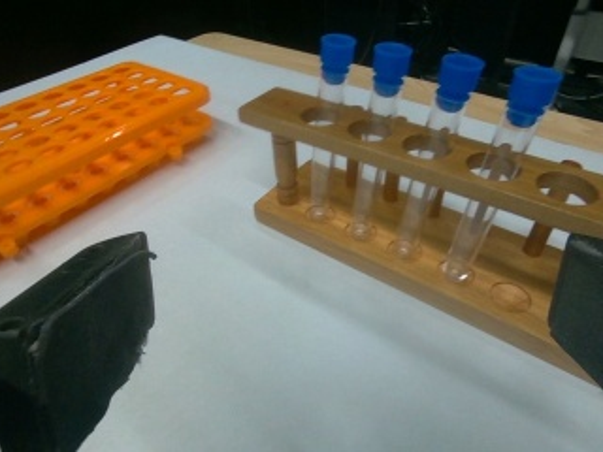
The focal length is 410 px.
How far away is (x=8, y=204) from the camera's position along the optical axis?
10.88 inches

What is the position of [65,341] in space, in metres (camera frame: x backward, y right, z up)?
(-0.061, -0.035, -0.017)

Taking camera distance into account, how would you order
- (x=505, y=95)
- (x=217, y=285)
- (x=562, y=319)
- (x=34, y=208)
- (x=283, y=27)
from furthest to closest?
(x=505, y=95)
(x=283, y=27)
(x=34, y=208)
(x=217, y=285)
(x=562, y=319)

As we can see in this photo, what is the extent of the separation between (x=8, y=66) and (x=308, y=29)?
0.95 m

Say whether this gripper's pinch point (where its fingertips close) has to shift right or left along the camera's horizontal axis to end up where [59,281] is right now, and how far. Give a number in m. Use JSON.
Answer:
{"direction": "left", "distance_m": 0.050}

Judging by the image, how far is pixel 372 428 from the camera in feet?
0.59

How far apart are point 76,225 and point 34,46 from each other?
1120mm

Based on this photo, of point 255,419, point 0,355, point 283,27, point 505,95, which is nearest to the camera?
point 0,355

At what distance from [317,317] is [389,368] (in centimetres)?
4.7

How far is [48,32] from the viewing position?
3.741 feet

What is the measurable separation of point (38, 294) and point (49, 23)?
137.6cm

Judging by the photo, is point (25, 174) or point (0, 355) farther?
point (25, 174)

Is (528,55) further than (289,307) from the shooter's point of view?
Yes

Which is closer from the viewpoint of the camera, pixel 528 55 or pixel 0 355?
pixel 0 355

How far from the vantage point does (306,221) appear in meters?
0.26

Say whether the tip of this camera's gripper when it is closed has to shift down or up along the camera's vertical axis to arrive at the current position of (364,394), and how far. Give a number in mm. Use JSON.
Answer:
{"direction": "down", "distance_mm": 73}

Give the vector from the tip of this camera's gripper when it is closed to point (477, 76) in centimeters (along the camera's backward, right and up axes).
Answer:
(-4.9, 6.0, 6.6)

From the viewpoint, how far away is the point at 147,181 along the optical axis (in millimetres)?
331

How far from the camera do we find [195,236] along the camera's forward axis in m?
0.28

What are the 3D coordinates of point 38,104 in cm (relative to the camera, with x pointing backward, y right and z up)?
(-33.8, -21.6, 10.0)

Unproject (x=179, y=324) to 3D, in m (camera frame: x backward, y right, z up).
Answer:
(-0.227, -0.067, -0.055)

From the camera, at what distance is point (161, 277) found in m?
0.25

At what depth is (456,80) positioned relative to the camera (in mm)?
162

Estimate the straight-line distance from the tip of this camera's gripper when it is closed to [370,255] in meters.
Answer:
0.13

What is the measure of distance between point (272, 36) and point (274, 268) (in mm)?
1520

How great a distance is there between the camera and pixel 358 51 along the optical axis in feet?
5.01

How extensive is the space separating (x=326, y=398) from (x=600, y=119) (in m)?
1.84
